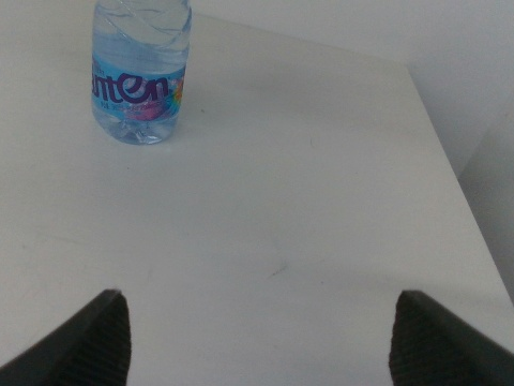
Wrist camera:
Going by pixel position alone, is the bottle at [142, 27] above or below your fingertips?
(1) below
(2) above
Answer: 2
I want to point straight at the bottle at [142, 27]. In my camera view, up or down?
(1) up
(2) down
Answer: 1
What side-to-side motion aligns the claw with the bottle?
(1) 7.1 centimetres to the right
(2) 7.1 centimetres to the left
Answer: 2
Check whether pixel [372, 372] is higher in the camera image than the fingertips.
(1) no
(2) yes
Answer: 1
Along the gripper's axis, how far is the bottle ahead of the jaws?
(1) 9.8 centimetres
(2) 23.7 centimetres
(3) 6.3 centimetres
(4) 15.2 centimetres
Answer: 2
